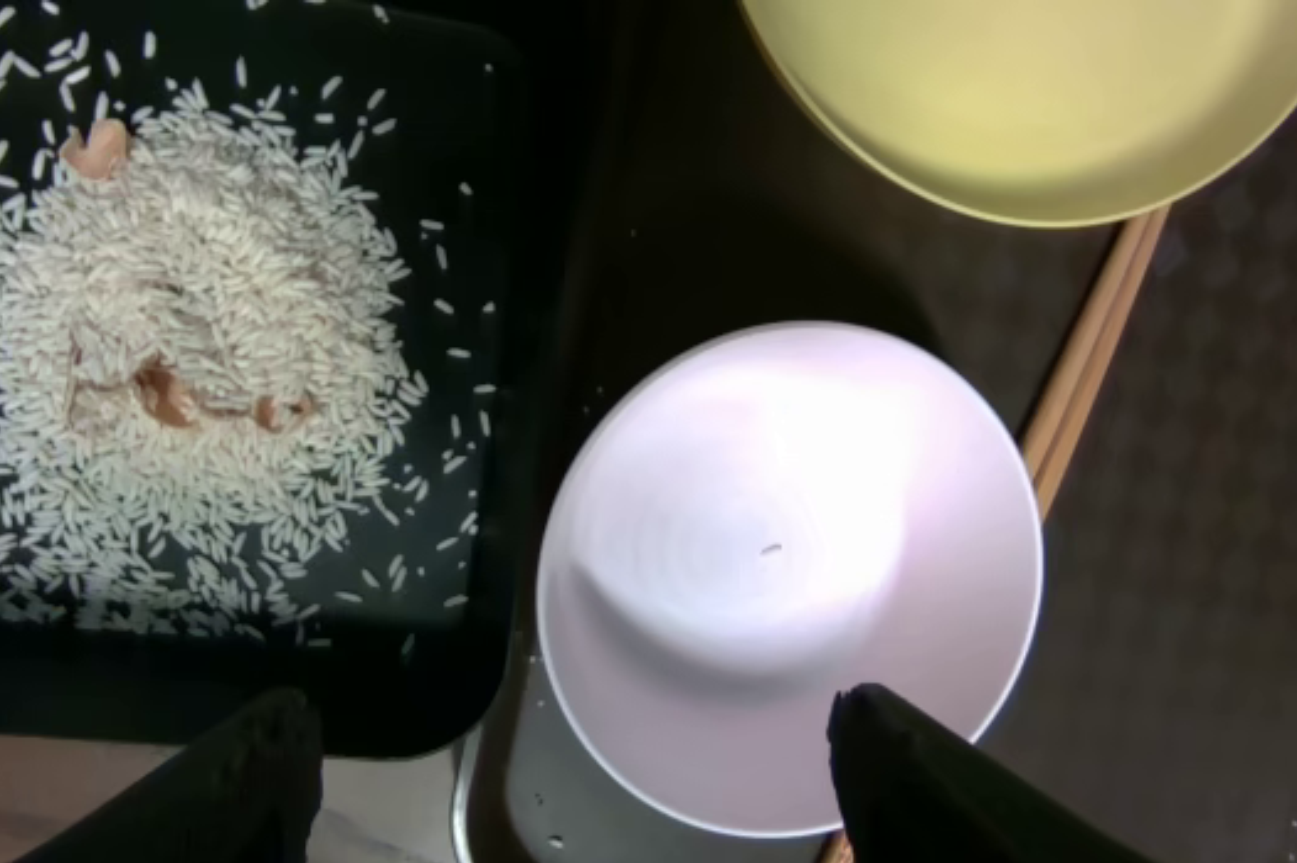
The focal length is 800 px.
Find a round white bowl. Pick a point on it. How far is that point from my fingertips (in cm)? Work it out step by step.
Where the fingertips would meet: pixel (563, 729), depth: about 9.5 cm
Round white bowl: pixel (792, 541), depth: about 22.6 cm
Forward = object depth - fingertip depth = 22.6 - 9.5 = 13.1 cm
Right of the fingertips: about 6.3 cm
Down from the fingertips: about -0.7 cm
Total distance = sqrt(forward^2 + right^2 + down^2) = sqrt(13.1^2 + 6.3^2 + (-0.7)^2) = 14.6 cm
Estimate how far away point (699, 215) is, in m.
0.215
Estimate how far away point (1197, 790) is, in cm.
25.7
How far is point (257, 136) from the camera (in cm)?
19.7
